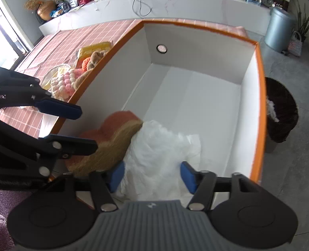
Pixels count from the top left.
1. Checking: how far is the plush located at (113, 142) from my camera right now (cm)? Round it. Reply in plain English.
It's about 18 centimeters away.
2. Checking: how far is the surface at (210, 103) from my camera right now (cm)? Round it. Reply in plain English.
It's about 27 centimeters away.
3. Checking: how far is the surface at (149, 173) from my camera right now (cm)? Round it. Reply in plain English.
It's about 17 centimeters away.
